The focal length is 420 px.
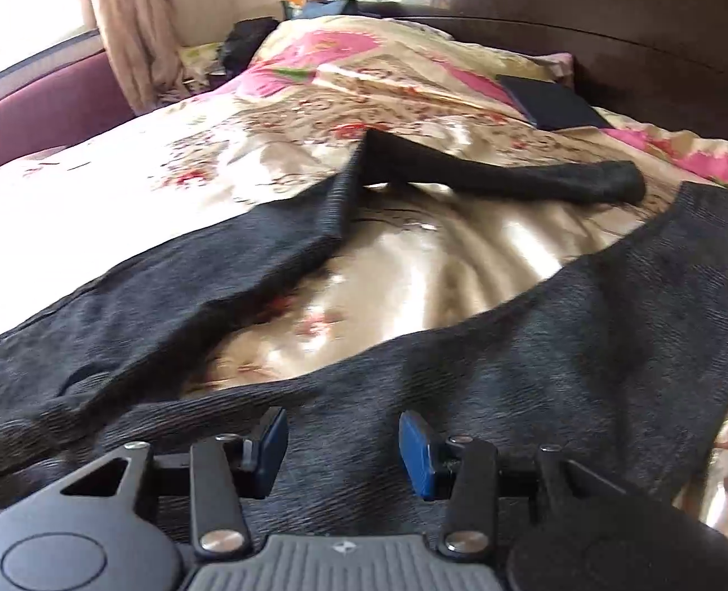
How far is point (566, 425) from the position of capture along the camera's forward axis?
18.6 cm

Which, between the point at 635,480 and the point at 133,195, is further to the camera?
the point at 133,195

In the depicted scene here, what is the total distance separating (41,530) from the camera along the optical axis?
0.044 meters

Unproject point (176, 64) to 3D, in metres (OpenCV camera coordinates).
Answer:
(-0.918, -1.180, 1.703)

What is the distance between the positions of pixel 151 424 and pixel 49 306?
0.796 feet

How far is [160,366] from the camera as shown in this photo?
0.766 feet

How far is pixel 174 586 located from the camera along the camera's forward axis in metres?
0.042

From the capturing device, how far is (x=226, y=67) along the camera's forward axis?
1319mm

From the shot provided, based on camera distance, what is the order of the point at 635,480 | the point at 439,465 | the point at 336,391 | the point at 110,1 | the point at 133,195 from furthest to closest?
1. the point at 110,1
2. the point at 133,195
3. the point at 336,391
4. the point at 635,480
5. the point at 439,465

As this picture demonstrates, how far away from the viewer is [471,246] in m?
0.333

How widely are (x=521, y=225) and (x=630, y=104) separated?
618mm

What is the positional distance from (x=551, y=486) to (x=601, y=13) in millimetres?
954

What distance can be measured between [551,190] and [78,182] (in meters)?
0.750

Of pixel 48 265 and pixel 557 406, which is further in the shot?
pixel 48 265

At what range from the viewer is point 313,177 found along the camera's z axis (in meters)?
0.496

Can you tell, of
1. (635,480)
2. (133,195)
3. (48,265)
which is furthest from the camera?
(133,195)

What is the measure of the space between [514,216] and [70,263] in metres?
0.471

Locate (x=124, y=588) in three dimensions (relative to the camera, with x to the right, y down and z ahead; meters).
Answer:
(-0.032, 0.039, 0.038)

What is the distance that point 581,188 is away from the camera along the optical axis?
1.252 ft

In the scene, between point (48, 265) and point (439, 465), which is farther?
point (48, 265)

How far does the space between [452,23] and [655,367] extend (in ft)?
3.421

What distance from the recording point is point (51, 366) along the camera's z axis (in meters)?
0.248

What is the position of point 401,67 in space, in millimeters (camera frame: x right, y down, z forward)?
(74, -429, 695)
